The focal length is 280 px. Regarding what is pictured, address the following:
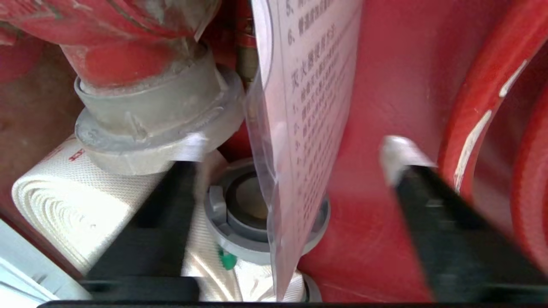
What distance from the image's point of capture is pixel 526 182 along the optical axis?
0.446ft

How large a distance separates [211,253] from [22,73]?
0.778 feet

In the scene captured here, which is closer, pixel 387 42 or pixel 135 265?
pixel 135 265

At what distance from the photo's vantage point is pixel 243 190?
0.261 metres

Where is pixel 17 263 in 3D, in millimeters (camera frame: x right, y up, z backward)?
(-239, -103, -255)

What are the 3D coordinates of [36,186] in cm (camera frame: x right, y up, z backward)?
(-18.4, -2.6, -21.2)

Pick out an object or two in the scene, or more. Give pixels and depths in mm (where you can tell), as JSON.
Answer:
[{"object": "card", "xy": [308, 106]}, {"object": "grey coupling", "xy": [239, 209], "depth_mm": 242}]

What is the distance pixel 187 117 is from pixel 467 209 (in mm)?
137

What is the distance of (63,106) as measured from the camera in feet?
0.935

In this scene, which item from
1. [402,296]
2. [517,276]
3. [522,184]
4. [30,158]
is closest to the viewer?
[517,276]

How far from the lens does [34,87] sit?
26.0 cm

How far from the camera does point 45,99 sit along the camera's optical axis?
0.886 ft

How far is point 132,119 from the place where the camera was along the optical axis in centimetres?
14.7

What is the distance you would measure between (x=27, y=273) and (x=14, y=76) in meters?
0.186

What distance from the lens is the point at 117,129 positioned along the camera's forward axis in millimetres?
153

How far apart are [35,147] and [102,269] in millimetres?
274

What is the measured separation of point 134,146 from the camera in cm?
15.0

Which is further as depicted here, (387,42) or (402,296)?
(402,296)
